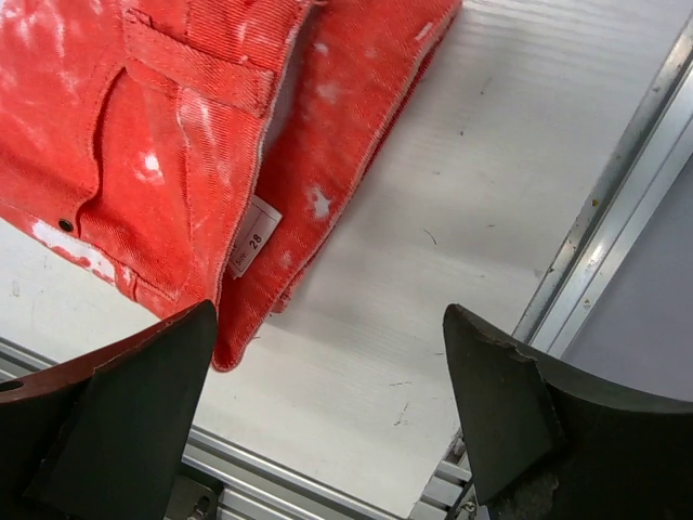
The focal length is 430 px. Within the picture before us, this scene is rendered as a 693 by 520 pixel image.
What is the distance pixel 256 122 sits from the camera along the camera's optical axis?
0.467ft

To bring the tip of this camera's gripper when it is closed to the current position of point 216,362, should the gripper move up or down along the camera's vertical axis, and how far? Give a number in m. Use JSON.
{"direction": "down", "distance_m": 0.027}

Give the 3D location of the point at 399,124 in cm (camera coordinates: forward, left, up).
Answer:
(17.4, -2.1, 5.9)

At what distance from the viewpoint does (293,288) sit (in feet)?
0.701

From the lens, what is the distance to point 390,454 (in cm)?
26.2

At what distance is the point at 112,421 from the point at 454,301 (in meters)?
0.155

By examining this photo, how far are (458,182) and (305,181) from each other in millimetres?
64

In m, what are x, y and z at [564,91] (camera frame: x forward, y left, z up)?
(0.153, -0.079, 0.064)

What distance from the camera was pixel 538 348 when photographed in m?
0.202

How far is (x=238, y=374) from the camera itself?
26.9 centimetres

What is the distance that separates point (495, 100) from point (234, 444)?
10.97 inches

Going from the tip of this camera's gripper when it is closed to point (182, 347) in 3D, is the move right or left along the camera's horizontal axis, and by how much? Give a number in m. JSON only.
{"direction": "left", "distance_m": 0.040}

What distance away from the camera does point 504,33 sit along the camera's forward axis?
150 mm

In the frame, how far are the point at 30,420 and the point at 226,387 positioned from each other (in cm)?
22.5

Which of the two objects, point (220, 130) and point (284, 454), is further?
point (284, 454)

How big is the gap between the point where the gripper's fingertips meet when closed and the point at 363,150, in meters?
0.062

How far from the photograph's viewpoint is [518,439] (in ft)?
0.283

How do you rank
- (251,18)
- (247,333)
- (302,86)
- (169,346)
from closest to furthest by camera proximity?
(169,346) → (251,18) → (302,86) → (247,333)

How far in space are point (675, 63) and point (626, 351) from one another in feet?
0.388

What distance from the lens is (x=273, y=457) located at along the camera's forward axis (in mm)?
297

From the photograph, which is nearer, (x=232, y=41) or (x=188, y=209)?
(x=232, y=41)

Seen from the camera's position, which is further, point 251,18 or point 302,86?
point 302,86

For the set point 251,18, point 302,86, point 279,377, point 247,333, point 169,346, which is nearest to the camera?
point 169,346

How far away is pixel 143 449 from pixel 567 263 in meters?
0.176

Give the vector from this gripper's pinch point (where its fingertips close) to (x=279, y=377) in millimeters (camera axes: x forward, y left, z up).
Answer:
(110, 35, -51)

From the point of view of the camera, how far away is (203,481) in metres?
0.336

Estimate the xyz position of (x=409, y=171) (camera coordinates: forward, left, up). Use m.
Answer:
(0.182, -0.027, 0.041)
